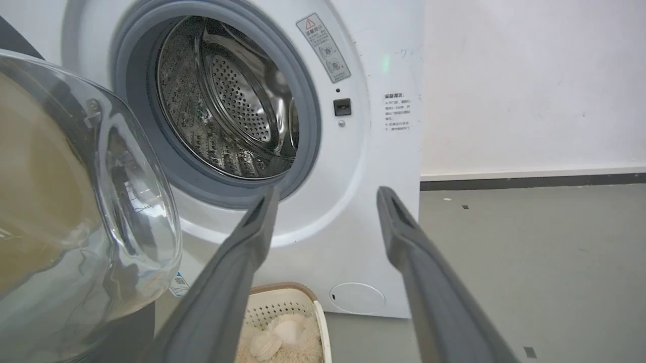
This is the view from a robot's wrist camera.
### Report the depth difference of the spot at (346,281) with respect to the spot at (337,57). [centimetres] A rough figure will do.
19 cm

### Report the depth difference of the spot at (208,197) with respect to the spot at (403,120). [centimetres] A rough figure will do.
16 cm

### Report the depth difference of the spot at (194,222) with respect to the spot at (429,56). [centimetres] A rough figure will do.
-18 cm

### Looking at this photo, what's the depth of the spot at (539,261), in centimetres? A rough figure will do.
60 cm

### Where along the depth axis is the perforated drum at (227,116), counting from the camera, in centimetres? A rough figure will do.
76 cm

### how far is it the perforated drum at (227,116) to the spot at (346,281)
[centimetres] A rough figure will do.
59 cm

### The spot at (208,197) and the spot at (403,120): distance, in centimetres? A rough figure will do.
37 cm

